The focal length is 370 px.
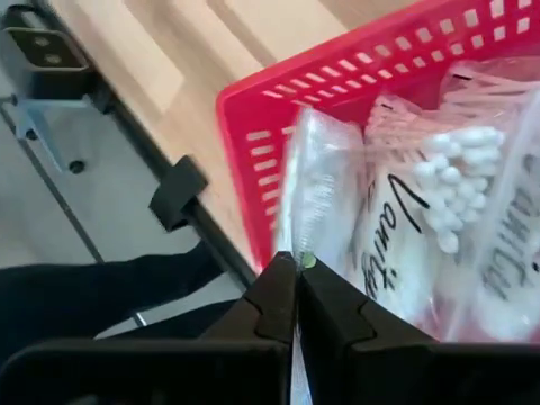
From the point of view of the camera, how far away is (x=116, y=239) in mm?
1700

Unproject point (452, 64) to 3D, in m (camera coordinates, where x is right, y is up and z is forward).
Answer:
(0.072, 0.054, 0.145)

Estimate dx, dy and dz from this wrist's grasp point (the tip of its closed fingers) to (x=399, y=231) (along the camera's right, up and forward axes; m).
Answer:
(0.033, 0.010, 0.005)

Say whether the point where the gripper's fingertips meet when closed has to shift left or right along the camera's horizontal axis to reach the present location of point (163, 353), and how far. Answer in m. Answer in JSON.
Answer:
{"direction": "left", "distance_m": 0.018}

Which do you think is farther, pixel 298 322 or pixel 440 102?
pixel 440 102

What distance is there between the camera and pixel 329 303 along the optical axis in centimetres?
7.3

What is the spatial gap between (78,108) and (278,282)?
184.2 centimetres

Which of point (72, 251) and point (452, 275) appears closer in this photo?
point (452, 275)

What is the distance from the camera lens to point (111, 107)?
279 mm

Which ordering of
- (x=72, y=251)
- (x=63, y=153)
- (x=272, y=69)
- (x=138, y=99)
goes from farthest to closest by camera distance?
1. (x=72, y=251)
2. (x=63, y=153)
3. (x=138, y=99)
4. (x=272, y=69)

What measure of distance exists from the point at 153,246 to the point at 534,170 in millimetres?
1588

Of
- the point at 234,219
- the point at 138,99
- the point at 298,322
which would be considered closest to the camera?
the point at 298,322

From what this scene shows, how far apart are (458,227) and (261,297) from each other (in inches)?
2.56

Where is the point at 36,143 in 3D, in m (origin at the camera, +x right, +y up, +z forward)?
(-1.242, 0.314, 1.898)

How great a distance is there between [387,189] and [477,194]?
0.084 feet

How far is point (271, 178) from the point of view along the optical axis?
0.17 m

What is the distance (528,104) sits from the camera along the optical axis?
0.323ft

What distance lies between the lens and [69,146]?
174.1cm

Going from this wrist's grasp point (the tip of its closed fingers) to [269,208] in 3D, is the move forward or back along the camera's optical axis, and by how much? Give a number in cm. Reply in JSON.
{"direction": "forward", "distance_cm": 5.7}

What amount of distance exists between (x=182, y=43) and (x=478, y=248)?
205mm

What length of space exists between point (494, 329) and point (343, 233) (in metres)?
0.05

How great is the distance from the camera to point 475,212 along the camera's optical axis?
10.3cm

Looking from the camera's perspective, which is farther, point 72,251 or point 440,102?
point 72,251

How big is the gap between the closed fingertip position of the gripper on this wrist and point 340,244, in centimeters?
2.1

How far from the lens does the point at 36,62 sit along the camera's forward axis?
24.3 cm

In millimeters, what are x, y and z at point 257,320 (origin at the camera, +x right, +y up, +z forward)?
(-2, -21, 65)

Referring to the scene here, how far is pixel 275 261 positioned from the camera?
0.318 ft
